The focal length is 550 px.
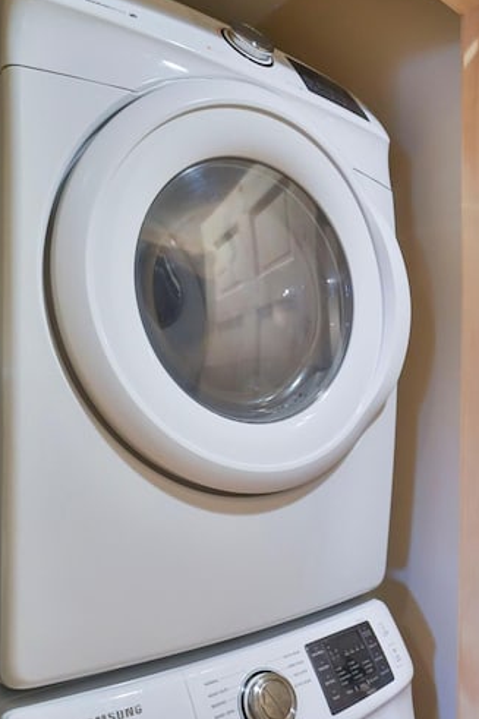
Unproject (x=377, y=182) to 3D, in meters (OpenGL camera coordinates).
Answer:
(0.24, 0.30, -0.96)

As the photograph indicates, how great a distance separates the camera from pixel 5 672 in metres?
0.57

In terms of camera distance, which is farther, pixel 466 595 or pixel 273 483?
pixel 466 595

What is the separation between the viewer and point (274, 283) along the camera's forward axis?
0.86m

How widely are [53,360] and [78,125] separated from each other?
10.7 inches

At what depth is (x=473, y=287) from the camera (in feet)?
3.12

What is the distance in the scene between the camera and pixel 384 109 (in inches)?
47.3

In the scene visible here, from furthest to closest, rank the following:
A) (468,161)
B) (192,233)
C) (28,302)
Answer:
(468,161) → (192,233) → (28,302)

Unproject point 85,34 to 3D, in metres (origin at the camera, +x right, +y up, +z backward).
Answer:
(-0.17, 0.37, -0.68)

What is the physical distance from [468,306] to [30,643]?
83 centimetres

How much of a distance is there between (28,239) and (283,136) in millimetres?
385

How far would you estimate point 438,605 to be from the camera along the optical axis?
102cm

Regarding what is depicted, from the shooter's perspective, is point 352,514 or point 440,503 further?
point 440,503

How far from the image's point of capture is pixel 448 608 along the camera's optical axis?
995mm

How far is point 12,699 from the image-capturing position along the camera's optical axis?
588 mm

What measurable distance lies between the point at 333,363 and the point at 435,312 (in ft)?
1.11

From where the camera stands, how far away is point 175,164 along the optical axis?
705mm

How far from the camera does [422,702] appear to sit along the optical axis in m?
1.03

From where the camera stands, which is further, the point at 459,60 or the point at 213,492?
the point at 459,60

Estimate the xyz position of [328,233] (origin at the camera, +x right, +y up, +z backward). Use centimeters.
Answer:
(15, 20, -89)

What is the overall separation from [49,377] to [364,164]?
635mm

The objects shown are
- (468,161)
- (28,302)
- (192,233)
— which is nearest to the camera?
(28,302)

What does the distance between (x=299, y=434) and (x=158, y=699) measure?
363mm
